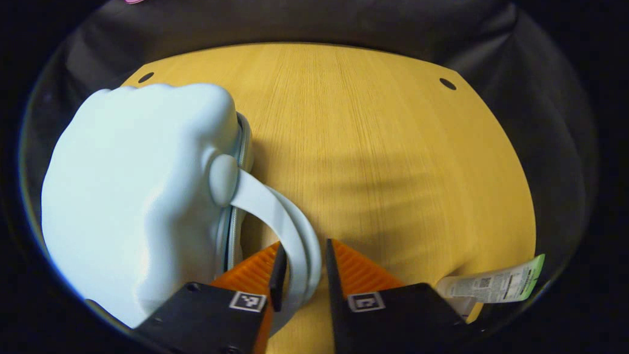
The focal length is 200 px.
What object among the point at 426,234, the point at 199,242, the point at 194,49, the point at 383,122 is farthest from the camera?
the point at 194,49

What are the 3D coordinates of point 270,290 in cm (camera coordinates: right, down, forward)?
(-2.0, 6.0, 7.5)

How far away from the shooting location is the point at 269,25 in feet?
1.071

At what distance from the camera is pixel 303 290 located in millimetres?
107

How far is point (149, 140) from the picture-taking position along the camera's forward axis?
8.4 cm

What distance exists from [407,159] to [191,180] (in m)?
0.240

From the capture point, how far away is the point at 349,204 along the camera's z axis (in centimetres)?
19.8

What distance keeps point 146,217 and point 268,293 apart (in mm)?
72

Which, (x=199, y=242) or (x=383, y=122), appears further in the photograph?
(x=383, y=122)

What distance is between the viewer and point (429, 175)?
0.226 m

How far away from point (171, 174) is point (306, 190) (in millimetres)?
139

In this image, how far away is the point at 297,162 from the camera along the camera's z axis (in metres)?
0.216

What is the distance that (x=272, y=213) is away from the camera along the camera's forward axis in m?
0.118

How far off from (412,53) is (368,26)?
151mm

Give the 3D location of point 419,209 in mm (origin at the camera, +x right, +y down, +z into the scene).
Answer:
(123, 44, 201)

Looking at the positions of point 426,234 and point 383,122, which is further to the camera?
point 383,122

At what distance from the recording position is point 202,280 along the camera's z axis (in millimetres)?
90

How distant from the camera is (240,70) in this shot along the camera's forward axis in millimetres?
305

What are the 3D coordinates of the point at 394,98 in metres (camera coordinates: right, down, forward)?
(0.143, -0.154, 0.294)

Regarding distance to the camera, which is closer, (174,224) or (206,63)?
(174,224)

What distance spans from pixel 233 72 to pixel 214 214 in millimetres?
334

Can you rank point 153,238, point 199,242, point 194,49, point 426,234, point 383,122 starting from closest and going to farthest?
point 153,238, point 199,242, point 426,234, point 383,122, point 194,49

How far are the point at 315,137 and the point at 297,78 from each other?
0.517ft
